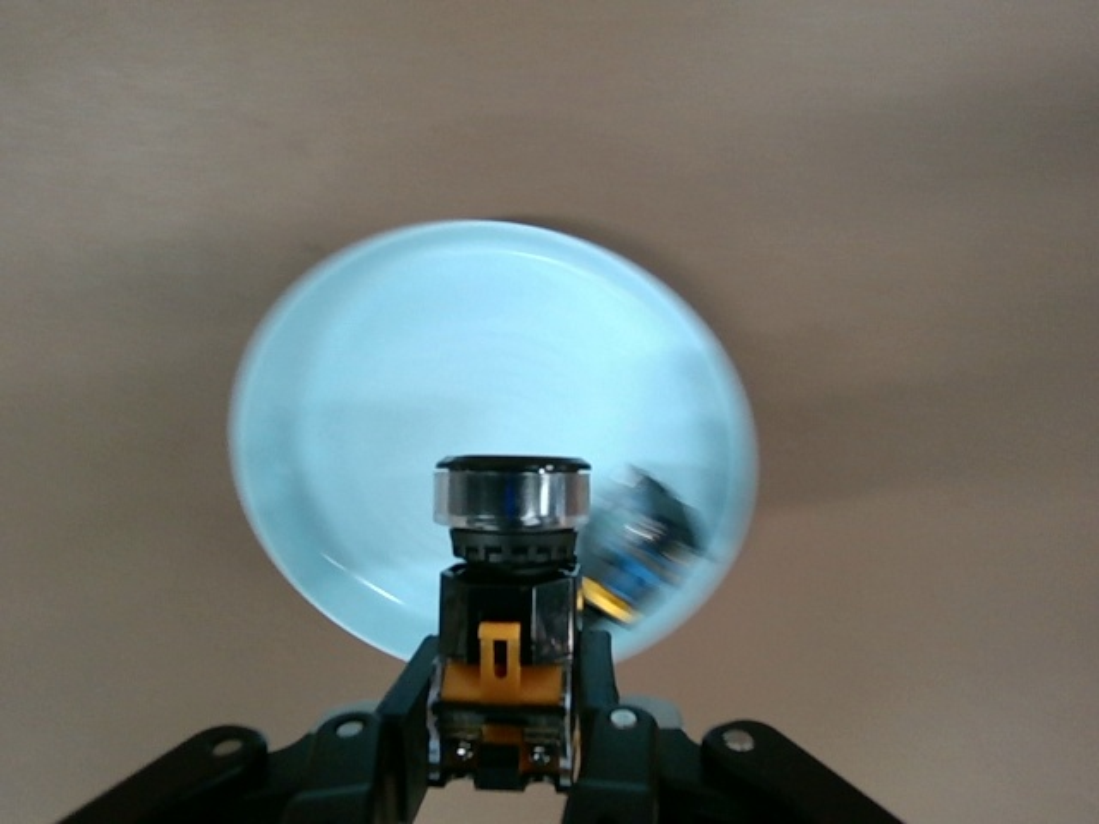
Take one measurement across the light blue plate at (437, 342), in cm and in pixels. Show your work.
Actual span ≈ 18.6 cm
Edge pixels: (230, 440), (752, 440)
Apparent span = 752 - 230 = 522 px
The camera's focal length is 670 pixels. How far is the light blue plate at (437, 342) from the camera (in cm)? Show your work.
Depth = focal length * actual span / apparent span = 670 * 18.6 / 522 = 23.9 cm
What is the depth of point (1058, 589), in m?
0.272
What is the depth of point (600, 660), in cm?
14.6
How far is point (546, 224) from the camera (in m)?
0.223
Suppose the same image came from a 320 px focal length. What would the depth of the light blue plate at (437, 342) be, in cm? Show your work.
Depth = focal length * actual span / apparent span = 320 * 18.6 / 522 = 11.4 cm
